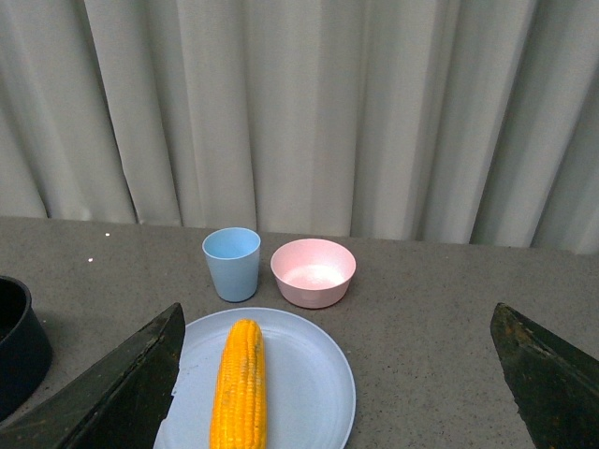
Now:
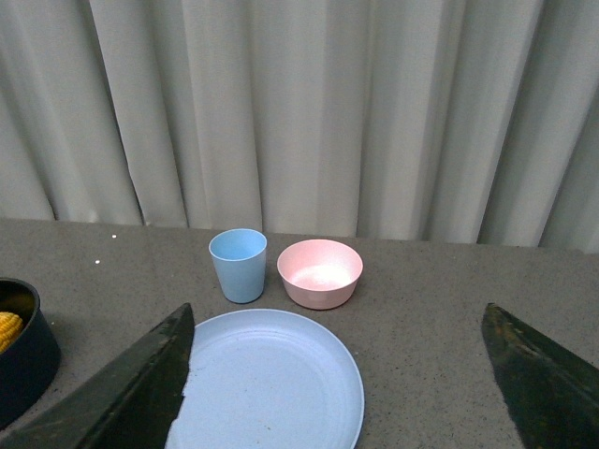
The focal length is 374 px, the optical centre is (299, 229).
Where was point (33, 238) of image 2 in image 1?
[25, 236]
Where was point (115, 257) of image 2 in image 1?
[108, 255]
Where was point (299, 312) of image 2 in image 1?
[292, 311]
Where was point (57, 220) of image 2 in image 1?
[50, 218]
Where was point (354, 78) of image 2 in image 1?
[348, 78]
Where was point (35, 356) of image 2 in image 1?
[26, 354]
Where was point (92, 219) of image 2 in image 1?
[85, 217]
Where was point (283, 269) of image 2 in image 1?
[276, 268]
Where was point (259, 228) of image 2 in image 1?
[253, 227]
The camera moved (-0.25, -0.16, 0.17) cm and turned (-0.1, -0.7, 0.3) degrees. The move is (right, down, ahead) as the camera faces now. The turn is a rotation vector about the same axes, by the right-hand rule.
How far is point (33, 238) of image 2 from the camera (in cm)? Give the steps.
Match in image 1: (25, 236)
Lens distortion: small
Corrected for the turn = (25, 236) rotated by (0.1, 0.7, -0.3) degrees = (32, 237)
Parallax in x = 32 − 33 = -1 px, too small to triangulate
Depth by eye ≈ 66.5 cm
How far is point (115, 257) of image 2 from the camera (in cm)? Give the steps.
Match in image 1: (108, 255)
Lens distortion: small
Corrected for the turn = (108, 255) rotated by (0.1, 0.7, -0.3) degrees = (114, 255)
Parallax in y = 255 − 257 = -2 px, too small to triangulate
Depth by eye ≈ 61.0 cm
